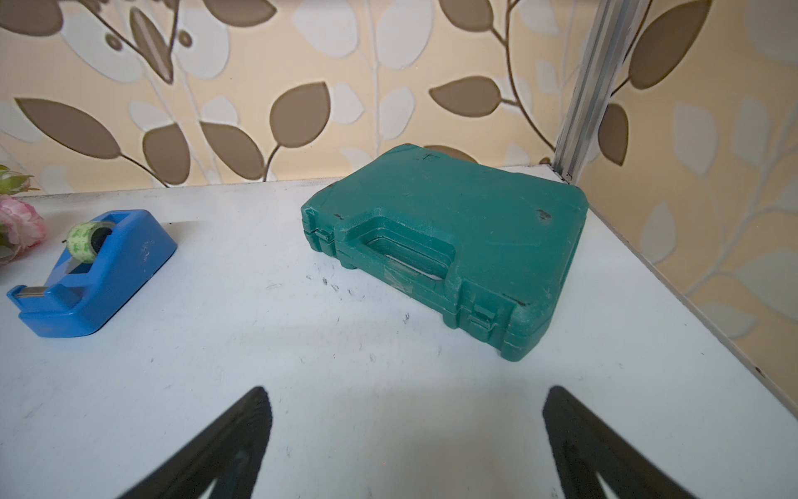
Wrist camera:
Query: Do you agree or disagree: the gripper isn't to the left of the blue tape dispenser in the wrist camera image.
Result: agree
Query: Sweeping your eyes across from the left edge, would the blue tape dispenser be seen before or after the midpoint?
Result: before
